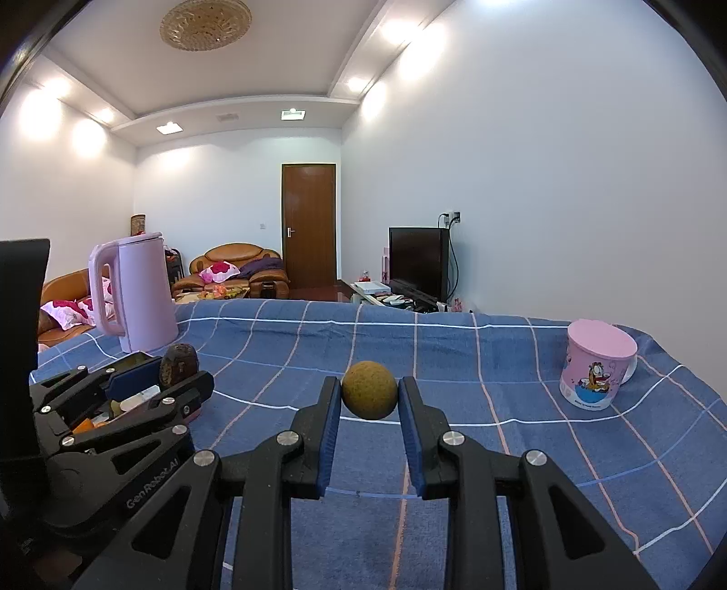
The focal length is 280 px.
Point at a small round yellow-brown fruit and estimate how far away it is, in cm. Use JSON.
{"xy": [369, 385], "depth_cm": 11.5}
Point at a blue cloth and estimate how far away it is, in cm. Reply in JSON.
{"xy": [490, 371], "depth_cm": 34.6}
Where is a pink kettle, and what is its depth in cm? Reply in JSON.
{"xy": [145, 324], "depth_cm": 39.4}
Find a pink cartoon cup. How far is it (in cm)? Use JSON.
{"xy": [602, 351], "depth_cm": 22.3}
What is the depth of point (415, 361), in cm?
37.3
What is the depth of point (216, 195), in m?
3.58
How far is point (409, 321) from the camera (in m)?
0.41
